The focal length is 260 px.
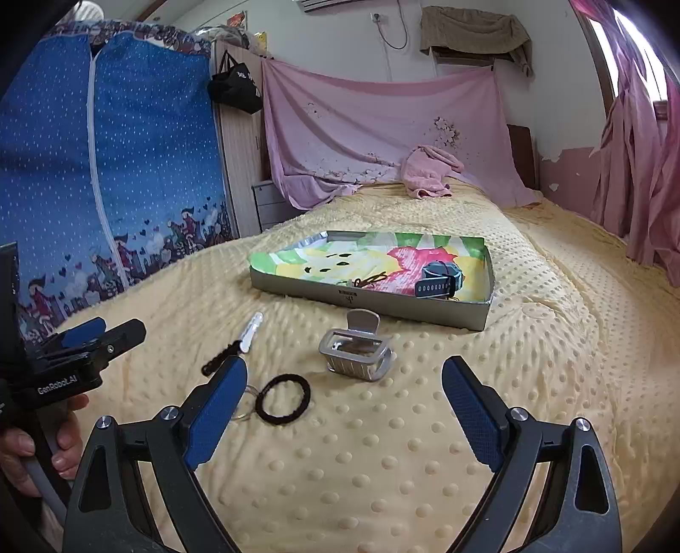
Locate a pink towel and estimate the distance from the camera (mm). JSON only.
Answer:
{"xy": [429, 172], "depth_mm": 1176}

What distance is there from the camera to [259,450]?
16.2cm

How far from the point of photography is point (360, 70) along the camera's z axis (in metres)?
1.41

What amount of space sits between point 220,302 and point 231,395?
30.7 cm

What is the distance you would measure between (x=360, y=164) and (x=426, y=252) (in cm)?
115.9

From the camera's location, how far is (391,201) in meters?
1.10

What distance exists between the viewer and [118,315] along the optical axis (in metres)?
0.26

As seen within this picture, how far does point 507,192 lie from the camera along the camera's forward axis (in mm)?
1245

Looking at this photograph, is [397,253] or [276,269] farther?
[397,253]

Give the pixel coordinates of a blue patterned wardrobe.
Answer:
(106, 170)

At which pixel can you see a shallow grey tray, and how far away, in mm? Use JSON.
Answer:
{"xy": [366, 300], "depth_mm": 304}

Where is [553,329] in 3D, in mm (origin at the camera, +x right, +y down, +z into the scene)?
(246, 50, 226)

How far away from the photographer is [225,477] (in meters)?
0.14

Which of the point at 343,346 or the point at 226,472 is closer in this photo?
the point at 226,472

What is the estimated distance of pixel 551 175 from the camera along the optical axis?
1.16 meters

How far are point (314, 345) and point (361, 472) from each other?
14.6 cm

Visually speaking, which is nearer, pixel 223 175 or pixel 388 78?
pixel 223 175

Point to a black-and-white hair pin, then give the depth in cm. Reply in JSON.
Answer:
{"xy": [236, 343], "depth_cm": 26.8}

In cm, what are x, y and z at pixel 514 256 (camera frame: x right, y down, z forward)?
(34.0, -6.1, 43.2)

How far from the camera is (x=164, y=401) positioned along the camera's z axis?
205 millimetres

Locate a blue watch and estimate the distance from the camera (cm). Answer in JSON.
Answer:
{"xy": [440, 279], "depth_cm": 26.9}

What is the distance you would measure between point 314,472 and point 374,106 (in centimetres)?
190.3

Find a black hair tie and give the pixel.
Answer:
[284,399]
